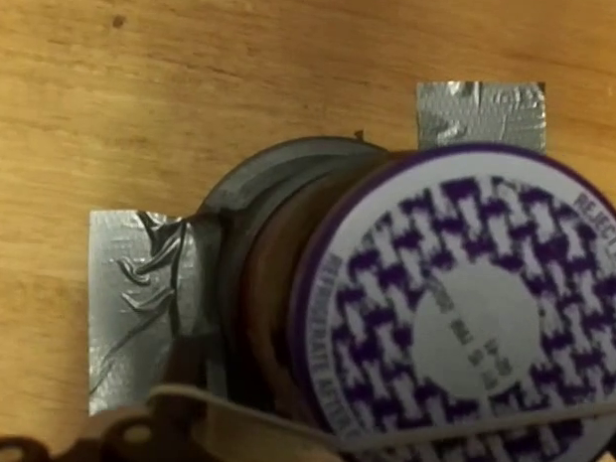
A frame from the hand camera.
Relative to the camera, the lid near x=474, y=330 sits at a depth of 5 inches.
Measured from the camera, the farther of pixel x=477, y=423 and pixel x=397, y=117 is pixel x=397, y=117.
From the viewpoint of this photo, pixel x=122, y=312 is 10 inches away.
Pixel x=89, y=56 appears at a camera distance of 10 inches.
The distance between the lens and pixel x=448, y=413 is 5 inches.
For pixel x=411, y=158 versus pixel x=67, y=191, the deeper object is pixel x=67, y=191.
Measured point to point, pixel x=122, y=312 and the lid near x=474, y=330 are 6 inches apart.
